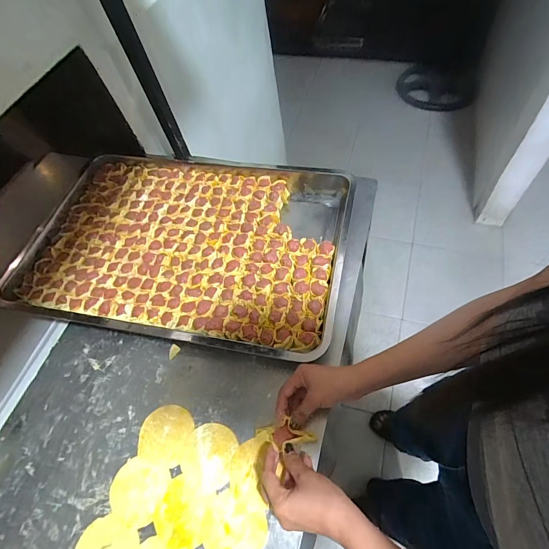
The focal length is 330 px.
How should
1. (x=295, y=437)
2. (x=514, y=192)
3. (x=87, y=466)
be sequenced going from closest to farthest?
(x=295, y=437), (x=87, y=466), (x=514, y=192)

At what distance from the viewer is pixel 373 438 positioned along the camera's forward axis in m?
1.14

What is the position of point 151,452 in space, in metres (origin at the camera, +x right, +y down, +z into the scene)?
(-0.174, 0.257, 0.489)

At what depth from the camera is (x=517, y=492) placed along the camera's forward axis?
7.08 inches

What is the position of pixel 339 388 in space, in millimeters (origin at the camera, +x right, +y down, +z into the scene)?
(84, 146, 418)

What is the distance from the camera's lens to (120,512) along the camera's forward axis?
0.46 meters

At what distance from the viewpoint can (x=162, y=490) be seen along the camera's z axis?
46.2cm

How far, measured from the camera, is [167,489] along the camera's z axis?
462mm

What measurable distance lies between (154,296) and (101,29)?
469mm

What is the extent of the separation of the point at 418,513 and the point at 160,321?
0.65 meters

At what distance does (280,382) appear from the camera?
0.51 meters

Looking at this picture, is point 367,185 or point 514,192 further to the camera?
point 514,192

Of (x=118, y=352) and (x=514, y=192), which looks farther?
(x=514, y=192)

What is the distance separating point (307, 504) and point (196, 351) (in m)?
0.29

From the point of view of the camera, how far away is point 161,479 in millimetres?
470

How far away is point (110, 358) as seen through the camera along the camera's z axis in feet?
1.88

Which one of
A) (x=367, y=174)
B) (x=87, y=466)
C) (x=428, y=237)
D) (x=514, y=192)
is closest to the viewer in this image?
(x=87, y=466)

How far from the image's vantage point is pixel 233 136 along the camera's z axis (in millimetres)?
1655

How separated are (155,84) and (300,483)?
722 mm

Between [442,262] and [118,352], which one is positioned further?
[442,262]

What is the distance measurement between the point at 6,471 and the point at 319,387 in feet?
1.55

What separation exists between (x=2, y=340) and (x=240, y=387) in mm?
1111

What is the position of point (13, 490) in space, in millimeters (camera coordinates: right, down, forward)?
(-363, 304, 492)
